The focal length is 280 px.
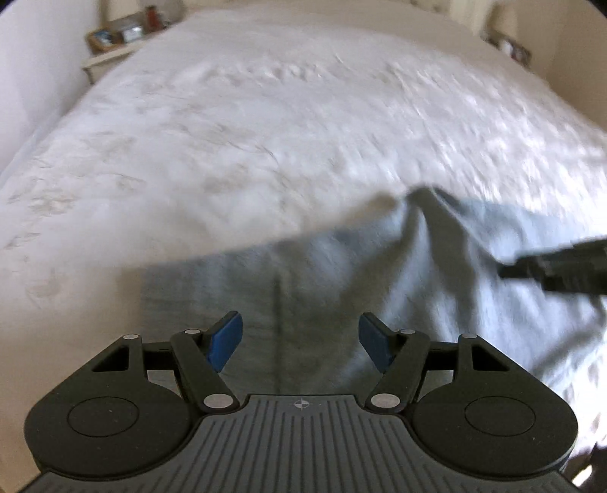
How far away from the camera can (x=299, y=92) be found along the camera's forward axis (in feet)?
1.341

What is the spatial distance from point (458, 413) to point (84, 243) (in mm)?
317

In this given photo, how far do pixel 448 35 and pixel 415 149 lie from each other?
1.291m

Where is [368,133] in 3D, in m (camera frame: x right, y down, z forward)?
(0.090, -0.164, 0.350)

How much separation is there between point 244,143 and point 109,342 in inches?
10.31

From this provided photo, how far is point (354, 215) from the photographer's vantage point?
271 millimetres

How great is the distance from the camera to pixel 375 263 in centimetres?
21.2

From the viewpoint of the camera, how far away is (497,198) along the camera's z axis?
0.299m

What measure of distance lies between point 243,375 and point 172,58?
2.340ft

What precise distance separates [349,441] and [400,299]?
0.505ft

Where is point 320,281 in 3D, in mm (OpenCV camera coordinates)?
(13, 19, 203)

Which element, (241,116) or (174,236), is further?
(241,116)

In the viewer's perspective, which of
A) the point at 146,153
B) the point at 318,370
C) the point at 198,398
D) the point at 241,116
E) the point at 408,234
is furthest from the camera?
the point at 241,116

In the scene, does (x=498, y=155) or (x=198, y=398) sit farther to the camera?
(x=498, y=155)

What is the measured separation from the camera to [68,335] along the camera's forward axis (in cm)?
17.6

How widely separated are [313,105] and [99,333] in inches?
15.75

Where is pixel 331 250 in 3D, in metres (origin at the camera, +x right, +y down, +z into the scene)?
(0.023, -0.004, 0.217)

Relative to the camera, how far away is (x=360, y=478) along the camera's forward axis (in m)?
0.040

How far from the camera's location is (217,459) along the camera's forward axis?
0.045 meters

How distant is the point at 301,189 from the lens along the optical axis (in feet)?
0.933

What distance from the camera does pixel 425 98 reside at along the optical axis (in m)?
0.439

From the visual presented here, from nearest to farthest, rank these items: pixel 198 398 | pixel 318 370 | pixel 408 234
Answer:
pixel 198 398 → pixel 318 370 → pixel 408 234

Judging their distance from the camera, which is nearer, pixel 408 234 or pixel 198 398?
pixel 198 398
